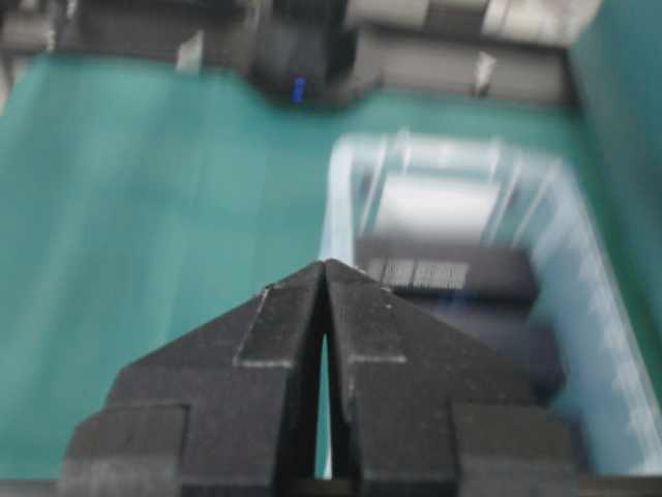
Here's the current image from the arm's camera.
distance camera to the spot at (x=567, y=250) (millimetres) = 501
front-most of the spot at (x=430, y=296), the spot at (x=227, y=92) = spot at (x=430, y=296)
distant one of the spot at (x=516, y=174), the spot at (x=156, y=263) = spot at (x=156, y=263)
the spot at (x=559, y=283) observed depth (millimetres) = 506
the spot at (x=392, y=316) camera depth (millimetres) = 112
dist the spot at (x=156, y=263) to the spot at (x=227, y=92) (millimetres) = 276
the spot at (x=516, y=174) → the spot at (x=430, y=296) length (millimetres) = 125
